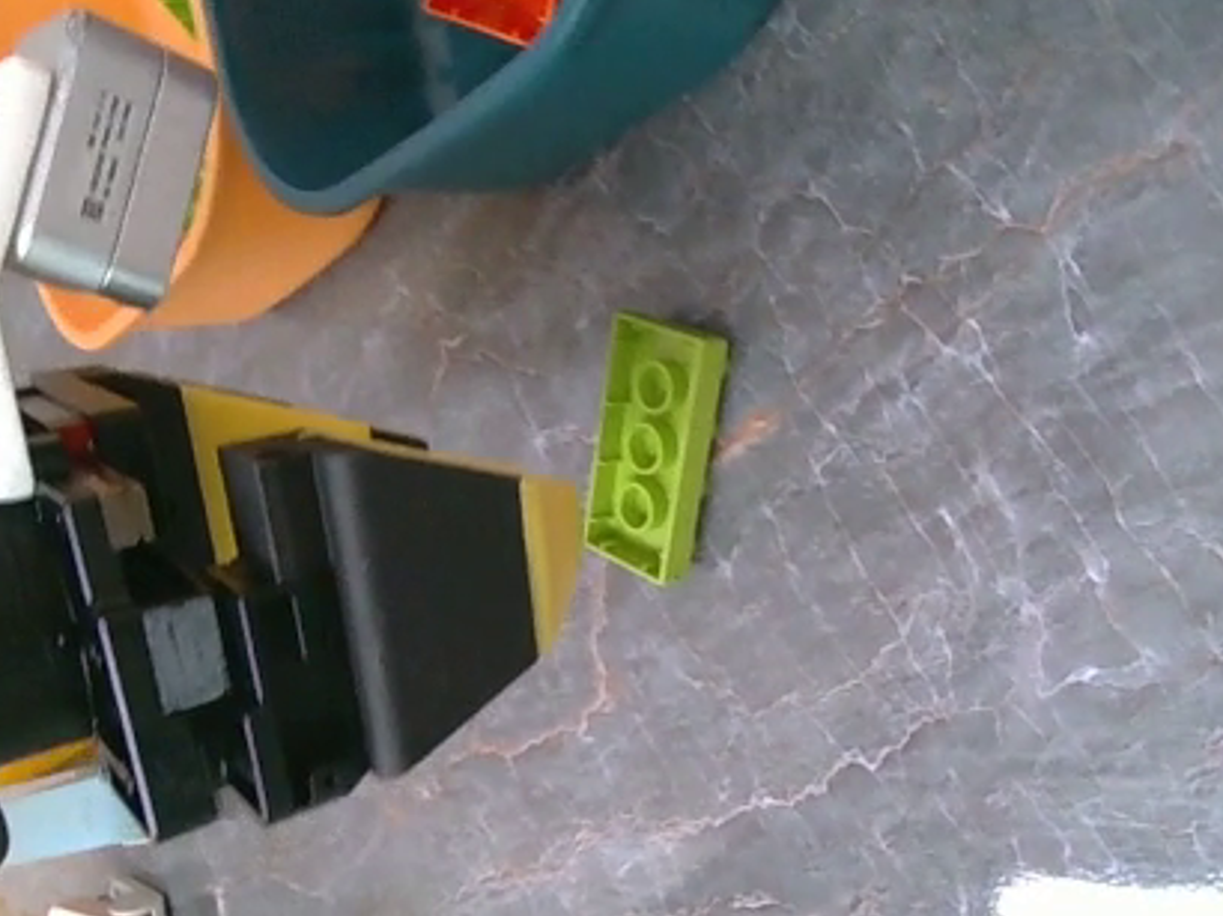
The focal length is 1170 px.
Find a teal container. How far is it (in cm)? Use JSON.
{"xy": [365, 99], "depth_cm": 32.6}
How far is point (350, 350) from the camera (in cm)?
40.5
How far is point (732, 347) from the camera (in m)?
0.288
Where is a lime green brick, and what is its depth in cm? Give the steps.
Position in the image: (669, 368)
Endpoints: (630, 568), (673, 328)
Size in pixels = √((673 - 630)² + (568 - 328)²) = 244 px
Real size ≈ 6.4 cm
Depth = focal length × real size / size in pixels = 1170 × 6.4 / 244 = 30.7 cm
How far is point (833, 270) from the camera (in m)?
0.265
